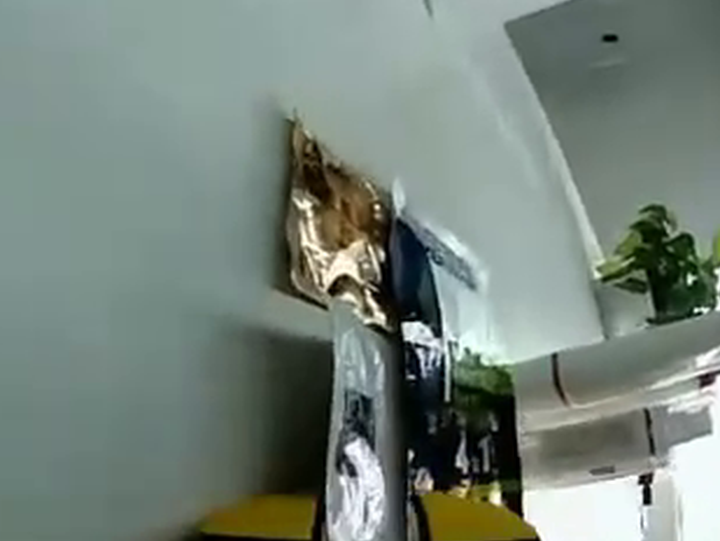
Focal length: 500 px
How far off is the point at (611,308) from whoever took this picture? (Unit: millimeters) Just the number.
1006
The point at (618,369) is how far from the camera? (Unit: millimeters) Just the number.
243
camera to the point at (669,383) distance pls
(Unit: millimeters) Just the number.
237
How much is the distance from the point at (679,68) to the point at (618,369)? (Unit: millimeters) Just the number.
3402
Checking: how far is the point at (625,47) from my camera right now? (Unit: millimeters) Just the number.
2880
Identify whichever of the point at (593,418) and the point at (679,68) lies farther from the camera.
point at (679,68)
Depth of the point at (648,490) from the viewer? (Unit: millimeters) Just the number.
1251
